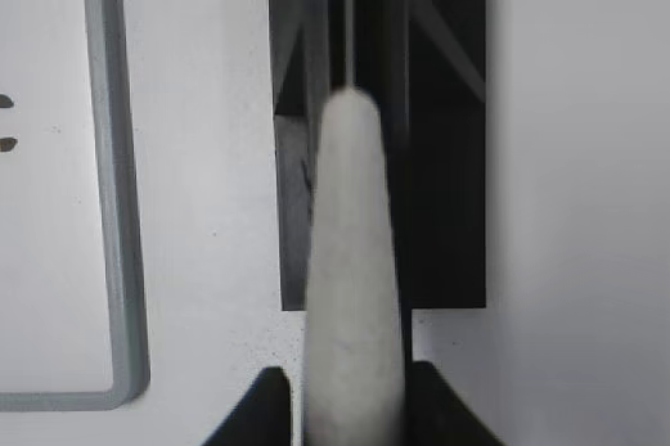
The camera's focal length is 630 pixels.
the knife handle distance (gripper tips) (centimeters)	3.0
